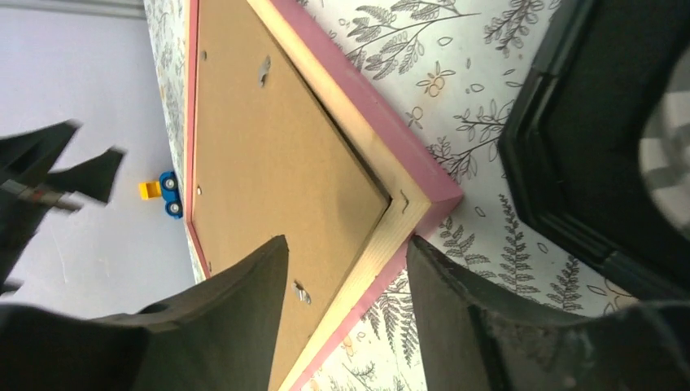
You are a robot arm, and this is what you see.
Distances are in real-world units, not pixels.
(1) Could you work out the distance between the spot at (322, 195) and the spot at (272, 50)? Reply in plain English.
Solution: ~10.1 centimetres
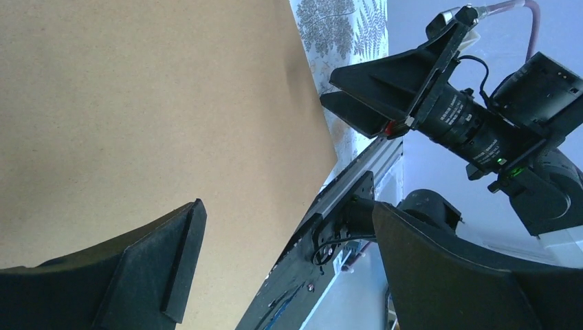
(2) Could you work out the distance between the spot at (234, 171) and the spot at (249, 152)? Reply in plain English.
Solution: ~2.6 centimetres
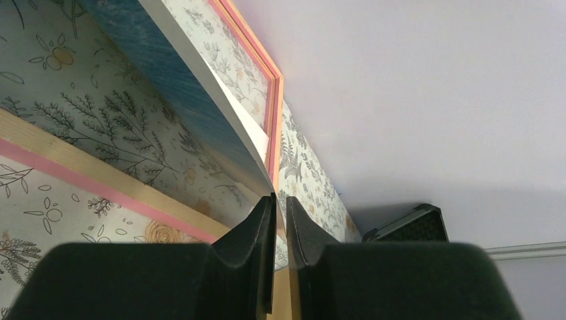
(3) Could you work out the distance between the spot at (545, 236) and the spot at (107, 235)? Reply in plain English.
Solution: ~97.7 centimetres
